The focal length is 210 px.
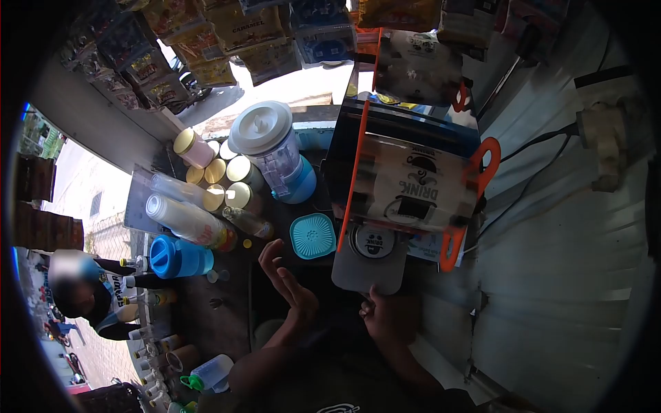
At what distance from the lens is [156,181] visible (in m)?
0.417

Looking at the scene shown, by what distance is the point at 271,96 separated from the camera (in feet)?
6.094

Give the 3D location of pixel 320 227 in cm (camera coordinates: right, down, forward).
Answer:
(-5.5, 6.0, 66.8)

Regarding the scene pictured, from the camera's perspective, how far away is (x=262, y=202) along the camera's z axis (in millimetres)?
680

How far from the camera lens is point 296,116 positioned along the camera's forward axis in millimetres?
668

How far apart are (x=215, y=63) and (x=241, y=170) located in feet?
1.248

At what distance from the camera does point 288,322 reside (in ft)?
1.114

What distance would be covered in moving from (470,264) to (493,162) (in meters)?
0.532

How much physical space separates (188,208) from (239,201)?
16.9cm

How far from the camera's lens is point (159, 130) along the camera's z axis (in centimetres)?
50.8

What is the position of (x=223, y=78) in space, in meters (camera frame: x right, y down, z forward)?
(-0.219, -0.249, 0.305)

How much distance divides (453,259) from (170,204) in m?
0.531

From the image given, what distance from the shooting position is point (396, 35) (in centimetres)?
22.5

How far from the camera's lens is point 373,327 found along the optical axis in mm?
429

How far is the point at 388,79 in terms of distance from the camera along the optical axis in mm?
270

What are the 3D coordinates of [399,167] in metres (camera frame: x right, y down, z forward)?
(0.058, -0.039, 0.193)
